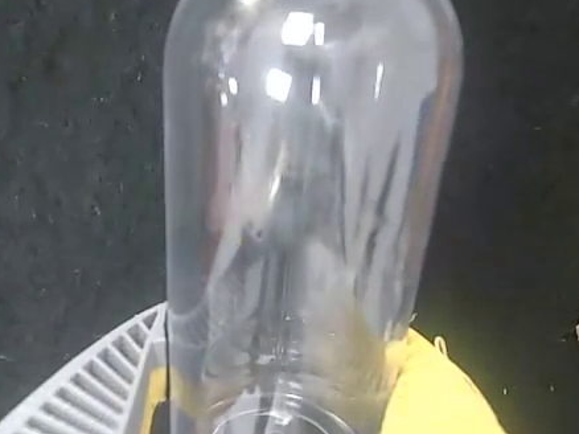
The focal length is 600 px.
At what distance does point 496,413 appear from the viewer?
17.9 centimetres

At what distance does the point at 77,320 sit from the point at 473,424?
0.115 m

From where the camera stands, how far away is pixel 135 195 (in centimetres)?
16.8

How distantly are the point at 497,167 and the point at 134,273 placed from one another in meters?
0.107

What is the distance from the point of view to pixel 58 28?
163 mm

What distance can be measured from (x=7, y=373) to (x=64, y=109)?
3.06 inches

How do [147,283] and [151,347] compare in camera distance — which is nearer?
[151,347]

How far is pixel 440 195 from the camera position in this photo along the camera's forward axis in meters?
0.174

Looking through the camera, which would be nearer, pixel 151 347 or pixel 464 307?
pixel 151 347

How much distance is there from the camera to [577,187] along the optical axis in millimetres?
177

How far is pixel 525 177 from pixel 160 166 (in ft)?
0.337

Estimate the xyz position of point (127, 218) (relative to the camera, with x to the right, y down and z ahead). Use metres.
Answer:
(-0.046, 0.001, 0.168)

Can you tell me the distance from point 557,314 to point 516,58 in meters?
0.073

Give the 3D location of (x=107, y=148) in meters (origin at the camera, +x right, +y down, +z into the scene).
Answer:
(-0.051, -0.019, 0.166)

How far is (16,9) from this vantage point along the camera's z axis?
0.531ft

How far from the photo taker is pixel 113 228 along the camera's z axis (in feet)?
0.551

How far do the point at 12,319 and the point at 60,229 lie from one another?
0.097 ft

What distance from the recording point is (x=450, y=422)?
9.7cm

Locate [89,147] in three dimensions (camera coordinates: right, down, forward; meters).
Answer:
(-0.056, -0.019, 0.166)

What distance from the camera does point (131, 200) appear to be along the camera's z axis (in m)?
0.168
